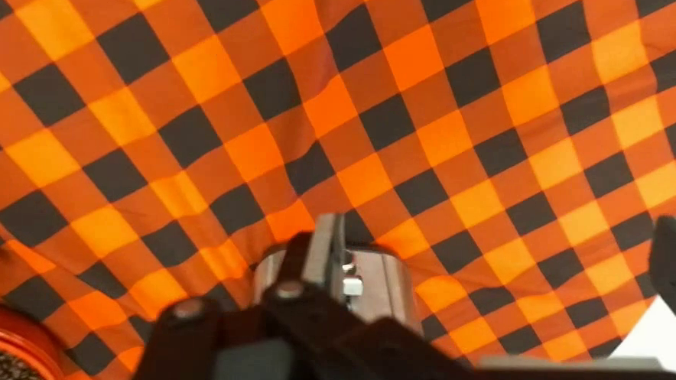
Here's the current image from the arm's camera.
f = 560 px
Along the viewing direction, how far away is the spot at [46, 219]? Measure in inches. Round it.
Depth: 20 inches.
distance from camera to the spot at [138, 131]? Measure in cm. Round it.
Approximately 47 centimetres.
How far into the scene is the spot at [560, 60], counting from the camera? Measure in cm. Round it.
44 centimetres.
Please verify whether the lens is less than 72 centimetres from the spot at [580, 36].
yes
